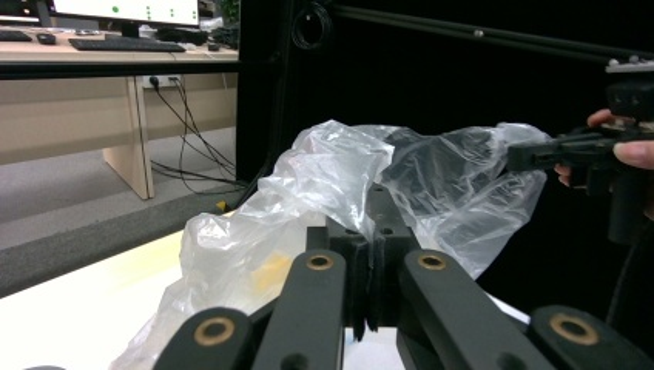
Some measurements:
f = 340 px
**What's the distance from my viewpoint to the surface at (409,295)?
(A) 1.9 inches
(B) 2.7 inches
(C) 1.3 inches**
B

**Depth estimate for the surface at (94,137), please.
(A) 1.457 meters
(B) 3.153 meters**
A

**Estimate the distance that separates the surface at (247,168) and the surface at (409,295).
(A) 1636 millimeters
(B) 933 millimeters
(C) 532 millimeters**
A

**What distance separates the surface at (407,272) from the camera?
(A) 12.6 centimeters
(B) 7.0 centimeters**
B

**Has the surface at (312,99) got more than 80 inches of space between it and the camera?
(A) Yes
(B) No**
B

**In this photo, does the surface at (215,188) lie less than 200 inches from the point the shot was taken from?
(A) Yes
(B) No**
A

